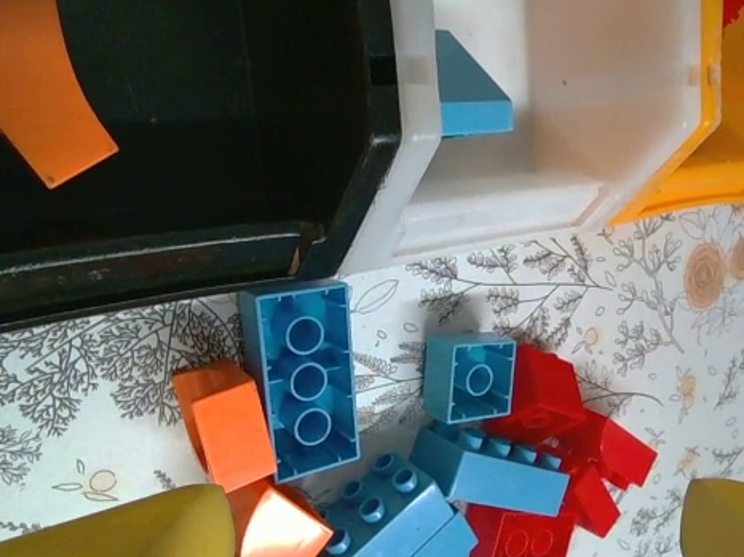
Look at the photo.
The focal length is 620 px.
| the long blue brick at <300, 377> lateral side relative to the gripper | Left. |
| the white bin at <489, 201> horizontal side vs hand | Right. |
| hand lateral shift for the black bin at <170, 257> | 73 mm left. |
| lens-to-long blue brick at <300, 377> distance | 213 mm. |
